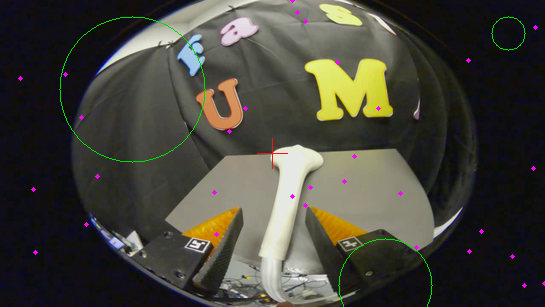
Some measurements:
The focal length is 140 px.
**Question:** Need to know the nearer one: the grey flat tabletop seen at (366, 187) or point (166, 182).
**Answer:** grey flat tabletop seen at (366, 187)

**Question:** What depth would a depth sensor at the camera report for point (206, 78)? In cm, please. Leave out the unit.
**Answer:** 51.0

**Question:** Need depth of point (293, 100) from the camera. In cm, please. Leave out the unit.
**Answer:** 51.7

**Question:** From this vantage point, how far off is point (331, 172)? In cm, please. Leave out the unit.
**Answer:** 29.0

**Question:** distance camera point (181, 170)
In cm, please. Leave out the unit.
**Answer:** 68.4

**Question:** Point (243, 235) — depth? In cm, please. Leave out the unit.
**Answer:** 17.9

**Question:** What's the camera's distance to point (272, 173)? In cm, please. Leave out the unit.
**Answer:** 33.2

